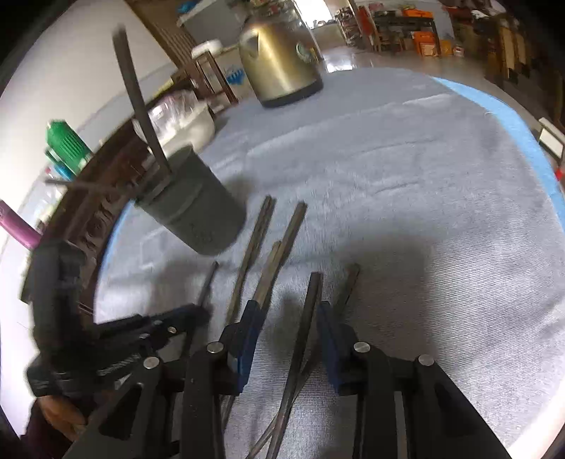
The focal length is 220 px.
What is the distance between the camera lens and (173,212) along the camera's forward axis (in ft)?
0.57

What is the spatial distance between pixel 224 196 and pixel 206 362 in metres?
0.18

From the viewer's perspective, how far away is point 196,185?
180 millimetres

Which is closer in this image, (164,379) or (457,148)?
(164,379)

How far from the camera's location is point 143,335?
12.4 cm

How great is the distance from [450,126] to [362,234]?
0.698ft

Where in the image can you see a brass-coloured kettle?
[282,59]

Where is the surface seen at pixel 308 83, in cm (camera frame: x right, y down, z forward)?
(4.8, -34.7, 36.0)

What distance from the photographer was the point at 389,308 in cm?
13.5

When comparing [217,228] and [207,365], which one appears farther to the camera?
[217,228]

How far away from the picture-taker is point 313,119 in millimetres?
311

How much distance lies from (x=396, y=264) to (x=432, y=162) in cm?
12.7

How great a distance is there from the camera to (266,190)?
0.26m

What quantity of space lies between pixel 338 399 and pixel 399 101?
1.299 feet

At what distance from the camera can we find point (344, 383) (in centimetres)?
6.4

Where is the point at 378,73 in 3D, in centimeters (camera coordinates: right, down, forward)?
(21.8, -41.3, 35.3)

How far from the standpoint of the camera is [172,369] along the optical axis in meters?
0.06

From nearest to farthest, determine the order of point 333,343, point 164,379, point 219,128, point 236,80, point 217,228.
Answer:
point 164,379
point 333,343
point 217,228
point 219,128
point 236,80
